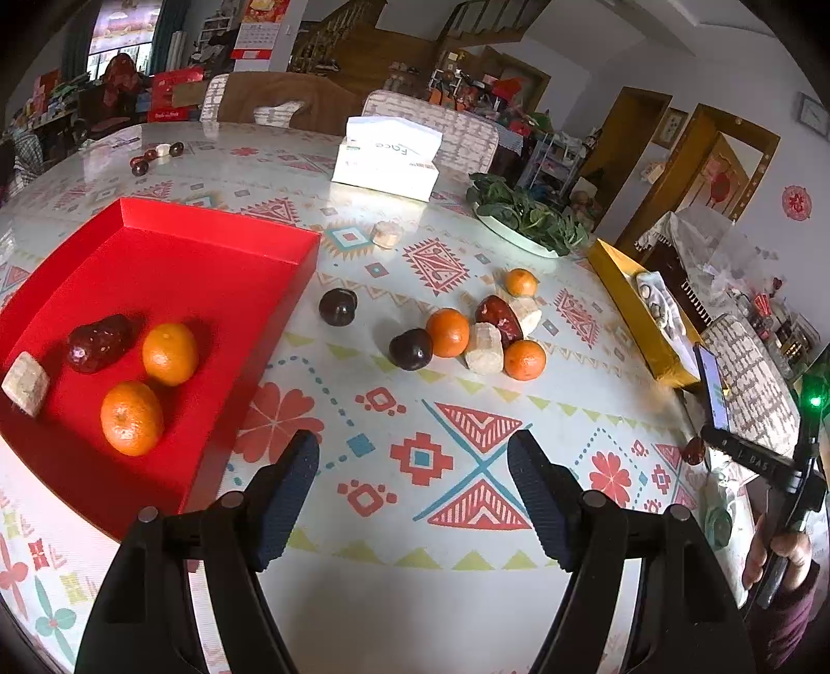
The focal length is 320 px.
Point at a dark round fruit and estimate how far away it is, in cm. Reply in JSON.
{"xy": [338, 305], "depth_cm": 19.8}
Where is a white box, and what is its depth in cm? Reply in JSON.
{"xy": [384, 167], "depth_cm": 35.8}
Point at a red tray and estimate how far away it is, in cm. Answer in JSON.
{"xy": [226, 275], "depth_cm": 20.5}
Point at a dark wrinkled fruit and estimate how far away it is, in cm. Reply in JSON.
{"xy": [494, 310], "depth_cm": 23.9}
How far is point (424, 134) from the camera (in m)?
0.358
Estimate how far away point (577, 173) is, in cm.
295.8
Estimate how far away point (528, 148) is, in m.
3.104
